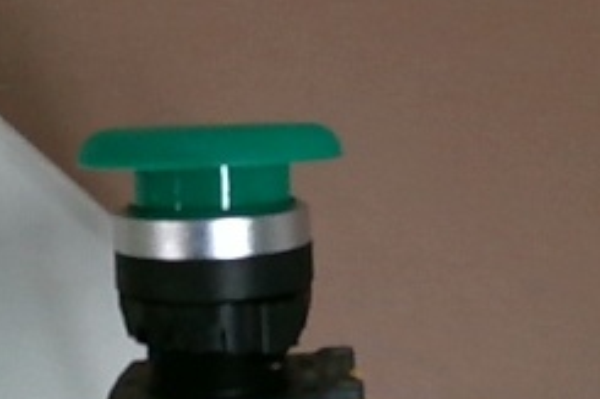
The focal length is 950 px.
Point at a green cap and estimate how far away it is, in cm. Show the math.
Location: (226, 170)
Opposite edges: (208, 125), (211, 216)
Apparent size = √((211 − 208)² + (216 − 125)²) = 91 px
Physical size ≈ 1.3 cm
Distance from the camera = focal length × physical size / apparent size = 950 × 1.3 / 91 = 13.6 cm
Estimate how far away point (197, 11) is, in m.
0.361
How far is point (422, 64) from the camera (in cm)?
37.2
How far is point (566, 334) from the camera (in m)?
0.371
